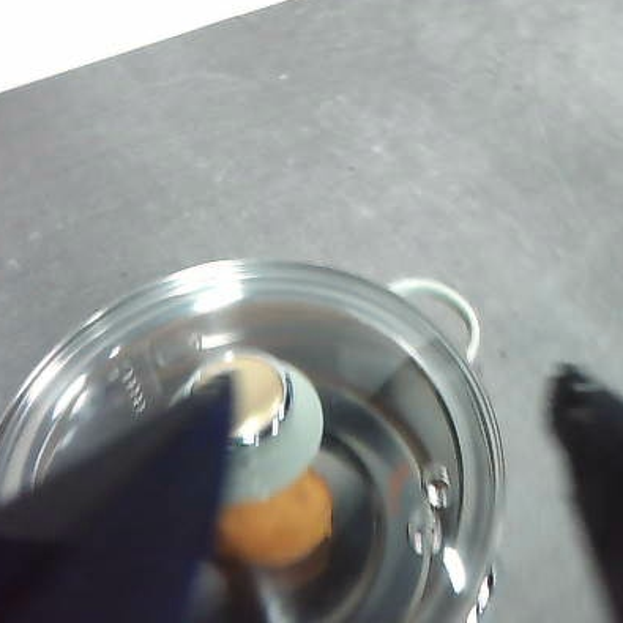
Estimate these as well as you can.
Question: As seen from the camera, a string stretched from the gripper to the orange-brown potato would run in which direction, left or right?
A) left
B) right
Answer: A

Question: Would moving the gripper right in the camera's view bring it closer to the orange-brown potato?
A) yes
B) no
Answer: B

